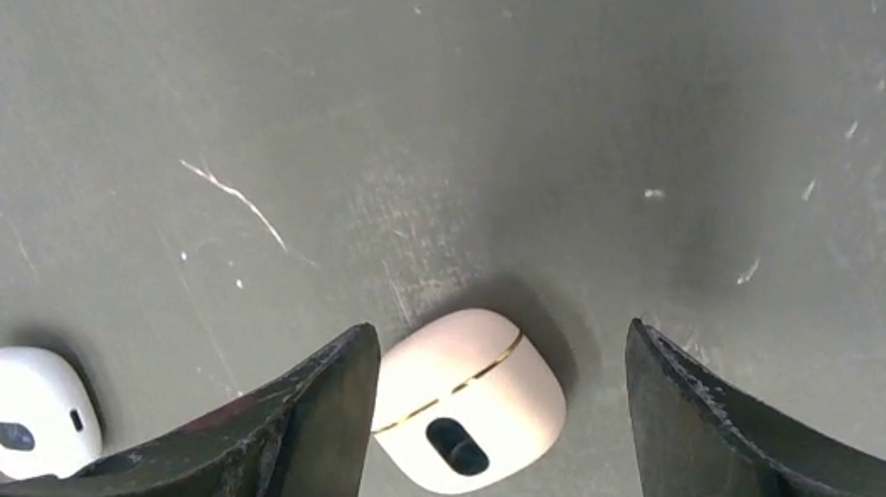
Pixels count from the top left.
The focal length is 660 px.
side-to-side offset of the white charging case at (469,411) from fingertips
left 0.9 cm

